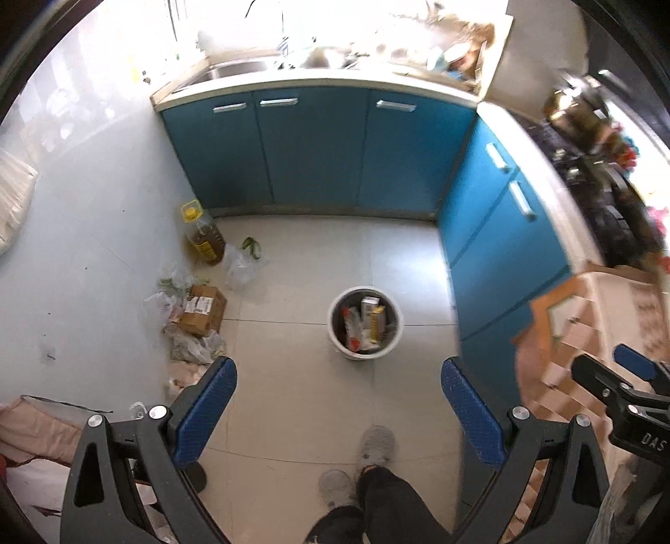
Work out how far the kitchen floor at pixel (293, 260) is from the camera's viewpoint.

Approx. 1212 mm.

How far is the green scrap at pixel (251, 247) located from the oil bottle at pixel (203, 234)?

Approx. 274 mm.

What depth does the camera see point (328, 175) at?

Approx. 1037 mm.

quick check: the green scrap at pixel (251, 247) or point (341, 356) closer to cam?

Point (341, 356).

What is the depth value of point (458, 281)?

Approx. 974 mm.

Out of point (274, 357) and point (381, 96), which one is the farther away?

Point (274, 357).

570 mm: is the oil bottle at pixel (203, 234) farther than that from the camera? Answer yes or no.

Yes.

